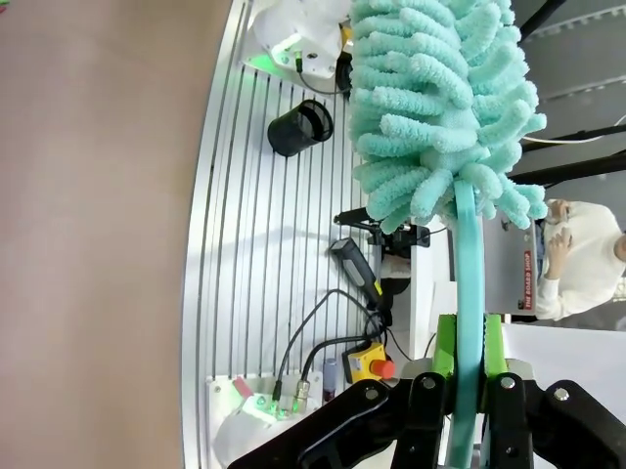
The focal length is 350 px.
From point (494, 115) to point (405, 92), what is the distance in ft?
0.131

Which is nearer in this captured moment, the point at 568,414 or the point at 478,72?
the point at 568,414

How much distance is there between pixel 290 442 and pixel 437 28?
0.155 metres

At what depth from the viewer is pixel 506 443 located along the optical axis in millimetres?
70

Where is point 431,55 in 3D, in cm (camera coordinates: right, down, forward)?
(4.6, -7.1, 11.8)

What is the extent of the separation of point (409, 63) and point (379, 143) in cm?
3.4

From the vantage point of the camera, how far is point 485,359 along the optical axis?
4.26 inches

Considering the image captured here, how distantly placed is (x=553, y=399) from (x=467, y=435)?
35mm

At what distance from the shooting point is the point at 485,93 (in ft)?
0.418

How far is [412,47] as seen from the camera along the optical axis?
0.393 ft

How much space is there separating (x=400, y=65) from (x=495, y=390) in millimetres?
119

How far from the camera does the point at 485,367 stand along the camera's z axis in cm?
10.6

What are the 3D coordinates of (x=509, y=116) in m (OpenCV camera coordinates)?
(0.078, -0.049, 0.121)

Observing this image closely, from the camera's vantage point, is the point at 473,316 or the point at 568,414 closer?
the point at 568,414

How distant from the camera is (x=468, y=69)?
12.6cm

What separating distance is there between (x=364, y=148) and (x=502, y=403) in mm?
106

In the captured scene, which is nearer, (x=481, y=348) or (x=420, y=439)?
(x=420, y=439)

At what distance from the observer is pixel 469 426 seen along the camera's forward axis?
10.4 cm

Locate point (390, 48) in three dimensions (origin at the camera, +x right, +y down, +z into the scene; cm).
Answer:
(3.1, -7.7, 12.6)

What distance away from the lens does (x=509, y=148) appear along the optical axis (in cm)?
12.6

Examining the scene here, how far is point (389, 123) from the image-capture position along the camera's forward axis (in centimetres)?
12.4
